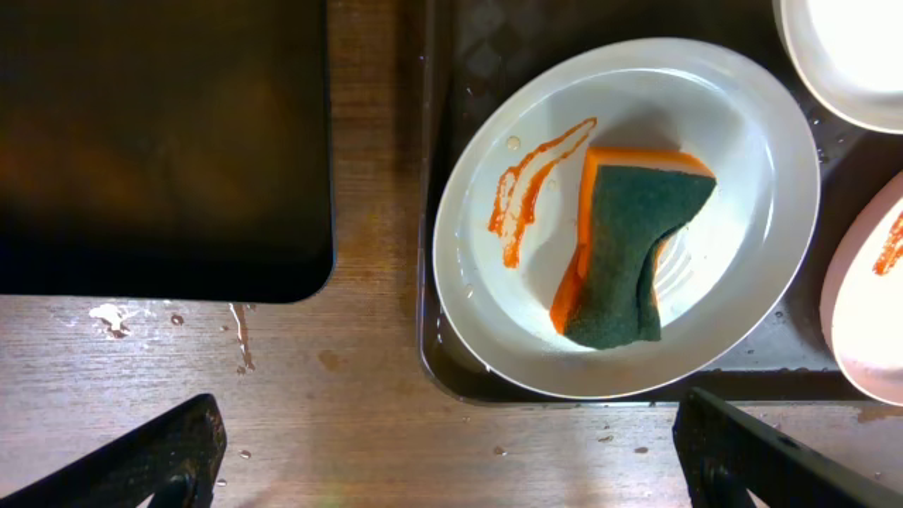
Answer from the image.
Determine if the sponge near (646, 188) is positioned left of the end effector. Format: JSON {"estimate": false}
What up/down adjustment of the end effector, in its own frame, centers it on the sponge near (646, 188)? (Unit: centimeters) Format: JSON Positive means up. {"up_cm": 1.0}
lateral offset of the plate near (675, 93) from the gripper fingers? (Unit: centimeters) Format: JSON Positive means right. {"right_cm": 10.4}
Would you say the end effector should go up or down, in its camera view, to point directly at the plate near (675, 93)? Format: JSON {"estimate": "up"}
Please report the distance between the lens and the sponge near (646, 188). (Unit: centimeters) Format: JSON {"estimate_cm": 20.2}
